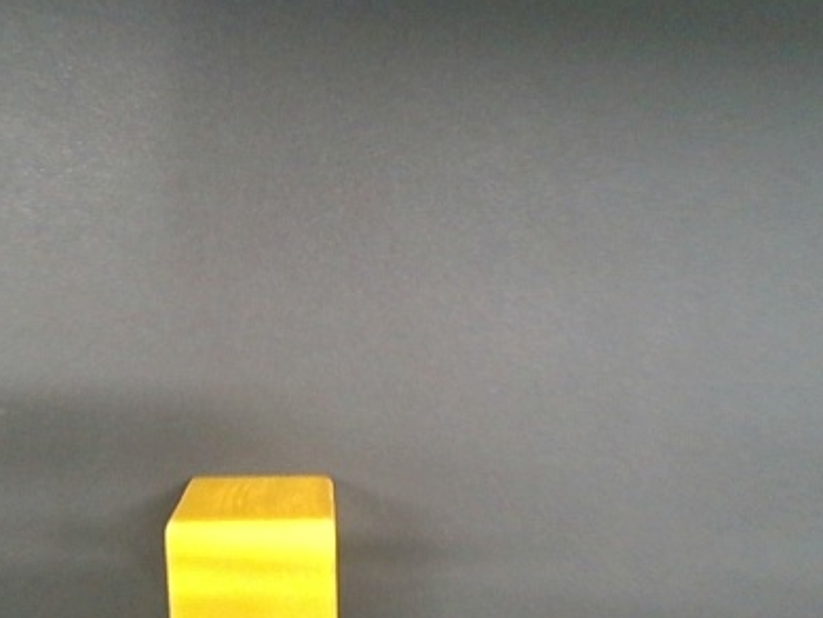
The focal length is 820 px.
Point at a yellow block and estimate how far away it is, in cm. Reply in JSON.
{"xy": [252, 541], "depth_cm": 23.8}
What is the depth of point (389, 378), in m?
0.282
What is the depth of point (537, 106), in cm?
26.7
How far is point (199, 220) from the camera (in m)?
0.274
